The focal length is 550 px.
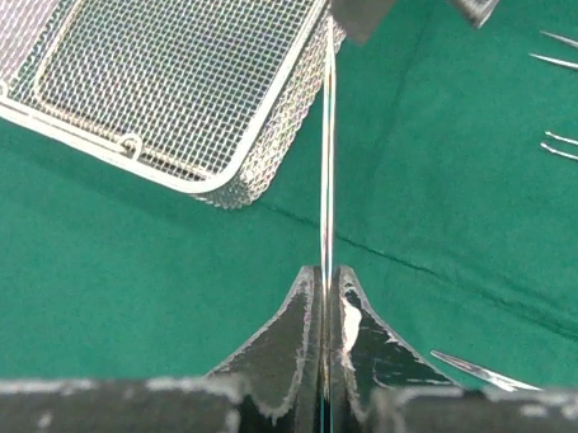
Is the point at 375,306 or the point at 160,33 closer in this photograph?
the point at 375,306

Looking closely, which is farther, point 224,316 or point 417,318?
point 224,316

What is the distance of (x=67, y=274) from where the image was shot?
0.392 meters

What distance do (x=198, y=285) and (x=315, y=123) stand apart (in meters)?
0.130

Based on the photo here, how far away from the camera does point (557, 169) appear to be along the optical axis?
12.35 inches

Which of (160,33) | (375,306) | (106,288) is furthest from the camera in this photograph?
(160,33)

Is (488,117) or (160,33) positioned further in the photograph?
(160,33)

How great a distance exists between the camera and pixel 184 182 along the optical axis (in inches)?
11.98

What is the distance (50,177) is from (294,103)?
7.84 inches

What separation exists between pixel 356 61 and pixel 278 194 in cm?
10.5

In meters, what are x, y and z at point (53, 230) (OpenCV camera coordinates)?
(-0.166, 0.010, 0.404)

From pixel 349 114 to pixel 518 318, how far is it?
164mm

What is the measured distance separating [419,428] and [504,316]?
29.8 cm

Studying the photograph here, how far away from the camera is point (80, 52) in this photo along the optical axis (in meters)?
0.440

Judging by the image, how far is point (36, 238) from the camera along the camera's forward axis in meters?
0.407

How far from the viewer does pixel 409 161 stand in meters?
0.341

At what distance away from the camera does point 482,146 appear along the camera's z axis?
330 mm

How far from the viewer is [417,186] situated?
13.21 inches

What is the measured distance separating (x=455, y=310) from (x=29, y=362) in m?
0.283

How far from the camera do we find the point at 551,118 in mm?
321

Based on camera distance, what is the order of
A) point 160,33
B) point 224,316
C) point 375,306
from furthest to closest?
point 160,33
point 224,316
point 375,306

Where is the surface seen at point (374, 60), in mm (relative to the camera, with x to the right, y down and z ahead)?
(58, -105, 365)

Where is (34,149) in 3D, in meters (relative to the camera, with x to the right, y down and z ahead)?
(-0.190, -0.051, 0.428)
